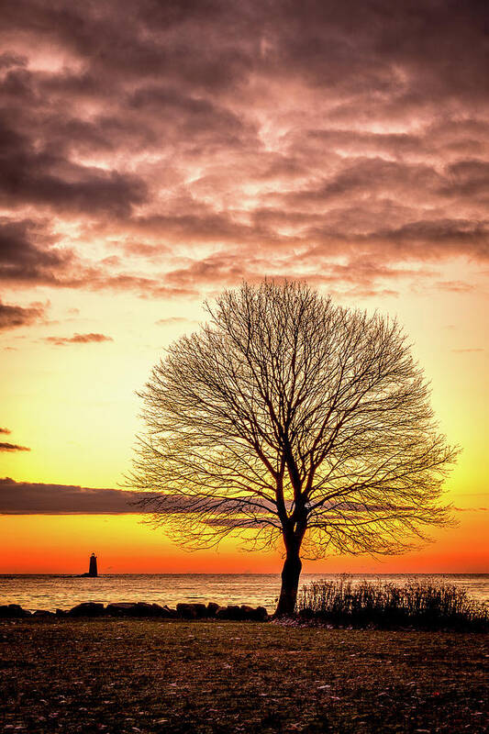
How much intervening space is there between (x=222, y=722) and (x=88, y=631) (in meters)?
11.7

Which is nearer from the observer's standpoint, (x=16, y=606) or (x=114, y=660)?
(x=114, y=660)

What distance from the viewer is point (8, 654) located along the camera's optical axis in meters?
14.2

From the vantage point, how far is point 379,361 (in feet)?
89.7

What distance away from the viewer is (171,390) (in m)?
27.6

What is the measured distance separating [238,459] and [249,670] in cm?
1484

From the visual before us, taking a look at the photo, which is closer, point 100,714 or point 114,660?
point 100,714

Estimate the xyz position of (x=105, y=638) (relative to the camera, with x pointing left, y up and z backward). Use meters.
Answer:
(3.74, -7.31, -17.28)

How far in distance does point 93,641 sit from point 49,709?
25.7ft

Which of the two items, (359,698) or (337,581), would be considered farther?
(337,581)

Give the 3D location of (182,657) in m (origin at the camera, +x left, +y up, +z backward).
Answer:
(1.35, -6.26, -13.82)

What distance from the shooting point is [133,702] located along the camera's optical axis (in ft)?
31.4

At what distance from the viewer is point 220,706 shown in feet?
30.3

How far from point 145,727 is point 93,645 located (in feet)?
27.3

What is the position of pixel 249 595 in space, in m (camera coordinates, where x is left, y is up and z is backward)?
(-0.42, -20.96, -58.66)

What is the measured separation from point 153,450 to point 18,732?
1910 centimetres

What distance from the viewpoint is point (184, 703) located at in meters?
9.41

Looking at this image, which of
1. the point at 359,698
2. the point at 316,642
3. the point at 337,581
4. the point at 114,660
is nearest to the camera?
the point at 359,698

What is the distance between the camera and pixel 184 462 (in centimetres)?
2667

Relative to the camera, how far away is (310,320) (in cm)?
2758

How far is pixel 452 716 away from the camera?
851cm

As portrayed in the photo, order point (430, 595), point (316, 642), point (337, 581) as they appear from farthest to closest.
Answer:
point (337, 581) > point (430, 595) > point (316, 642)

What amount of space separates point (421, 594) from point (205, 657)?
1036 centimetres
